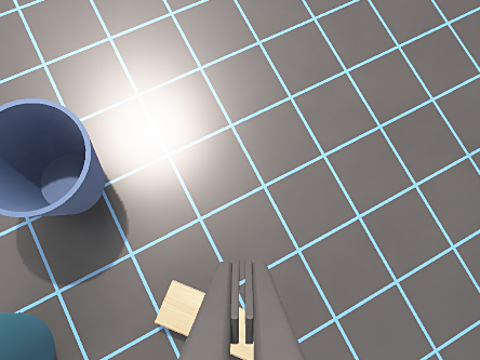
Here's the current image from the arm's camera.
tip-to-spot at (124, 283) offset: left 8.9 centimetres, down 12.5 centimetres, forward 14.2 centimetres
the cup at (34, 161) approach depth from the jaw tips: 17.3 centimetres
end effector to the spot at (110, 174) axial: 19.2 centimetres
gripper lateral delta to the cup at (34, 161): left 15.3 centimetres
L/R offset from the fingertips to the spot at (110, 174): left 10.5 centimetres
